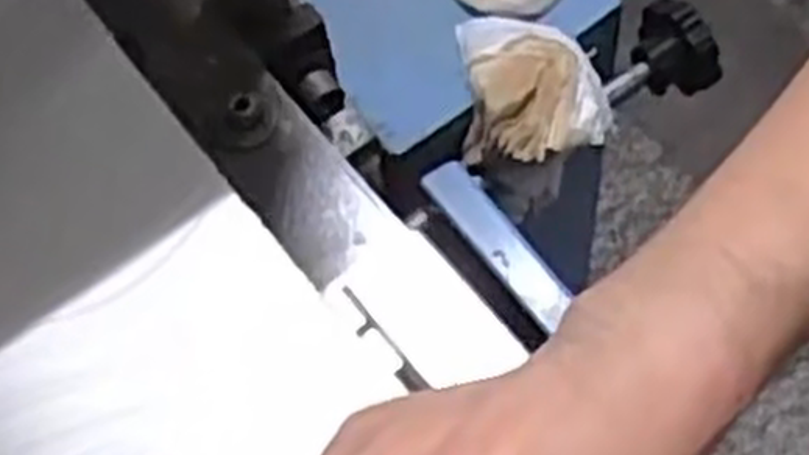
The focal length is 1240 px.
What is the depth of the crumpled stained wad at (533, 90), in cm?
66.5
